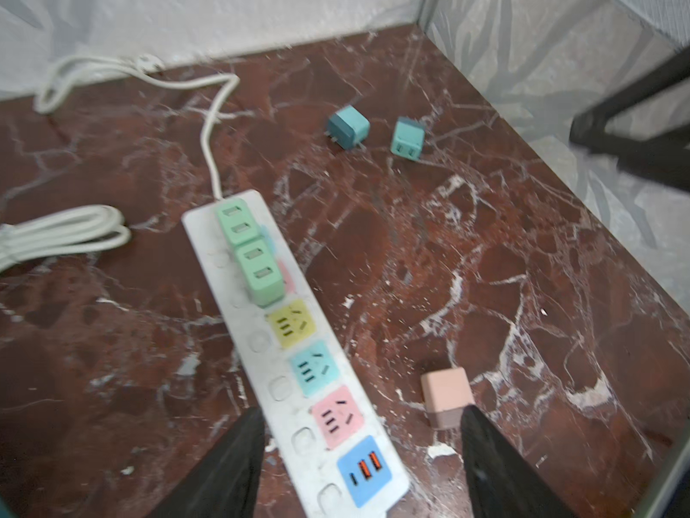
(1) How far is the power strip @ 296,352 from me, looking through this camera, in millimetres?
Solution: 261 mm.
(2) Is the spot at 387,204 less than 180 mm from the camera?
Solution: No.
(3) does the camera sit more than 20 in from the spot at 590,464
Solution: No.
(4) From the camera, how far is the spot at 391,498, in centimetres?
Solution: 22.5 cm.
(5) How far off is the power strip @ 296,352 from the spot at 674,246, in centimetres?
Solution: 56.1 cm.
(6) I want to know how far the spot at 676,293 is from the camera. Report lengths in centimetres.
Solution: 41.9 cm.
